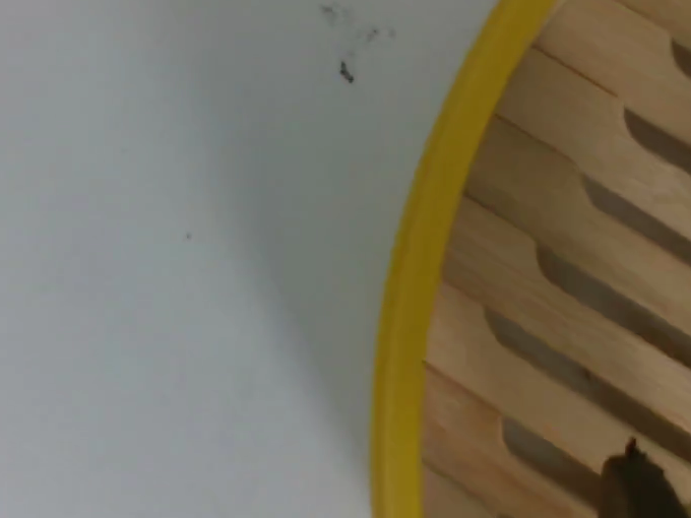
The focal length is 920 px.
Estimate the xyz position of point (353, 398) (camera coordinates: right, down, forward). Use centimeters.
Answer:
(0.2, 3.0, 19.7)

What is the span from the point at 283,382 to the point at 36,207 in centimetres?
6.8

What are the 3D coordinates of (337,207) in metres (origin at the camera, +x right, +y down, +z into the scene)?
(-0.002, -0.011, 0.201)

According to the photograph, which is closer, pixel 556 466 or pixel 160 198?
pixel 556 466

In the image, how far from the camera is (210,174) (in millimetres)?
205

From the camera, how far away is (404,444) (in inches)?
5.29

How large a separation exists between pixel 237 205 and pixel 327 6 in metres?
0.048

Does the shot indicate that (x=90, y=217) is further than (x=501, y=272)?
Yes

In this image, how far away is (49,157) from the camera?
21.0 centimetres

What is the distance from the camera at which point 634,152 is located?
0.168 m

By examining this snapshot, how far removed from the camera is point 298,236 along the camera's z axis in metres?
0.202

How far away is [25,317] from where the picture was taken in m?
0.207

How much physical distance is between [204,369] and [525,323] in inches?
2.87

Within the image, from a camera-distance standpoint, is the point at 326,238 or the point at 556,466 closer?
the point at 556,466

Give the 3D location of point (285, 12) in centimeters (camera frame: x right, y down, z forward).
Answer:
(-1.3, -5.4, 20.7)

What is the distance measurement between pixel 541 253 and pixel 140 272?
0.089 metres

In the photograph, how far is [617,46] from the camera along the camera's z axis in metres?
0.169

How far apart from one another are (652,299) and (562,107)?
0.127ft

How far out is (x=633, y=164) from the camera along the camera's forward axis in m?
0.168

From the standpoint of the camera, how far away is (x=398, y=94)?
202 mm

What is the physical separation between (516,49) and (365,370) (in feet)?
0.273
